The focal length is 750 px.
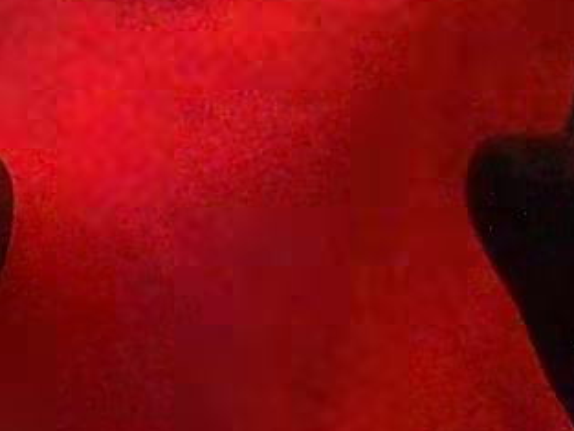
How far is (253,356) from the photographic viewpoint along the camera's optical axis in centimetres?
11.0

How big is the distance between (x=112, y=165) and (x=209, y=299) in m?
0.024

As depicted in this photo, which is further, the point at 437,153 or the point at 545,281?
the point at 437,153

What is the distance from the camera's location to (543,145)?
0.315 ft

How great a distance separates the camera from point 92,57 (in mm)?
108

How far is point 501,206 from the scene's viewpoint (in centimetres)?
9.9

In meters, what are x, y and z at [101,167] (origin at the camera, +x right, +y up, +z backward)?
(-0.027, 0.007, -0.105)

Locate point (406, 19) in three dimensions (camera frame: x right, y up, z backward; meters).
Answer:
(0.017, 0.029, -0.110)

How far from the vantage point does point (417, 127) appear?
0.112 meters

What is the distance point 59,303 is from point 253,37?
0.048 meters

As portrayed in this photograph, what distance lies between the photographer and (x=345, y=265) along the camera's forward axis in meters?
0.113

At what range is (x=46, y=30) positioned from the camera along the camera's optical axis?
109mm

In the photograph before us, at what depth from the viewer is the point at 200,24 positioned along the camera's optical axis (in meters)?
0.109

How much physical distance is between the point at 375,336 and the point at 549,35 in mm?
54

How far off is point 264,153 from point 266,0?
23 millimetres
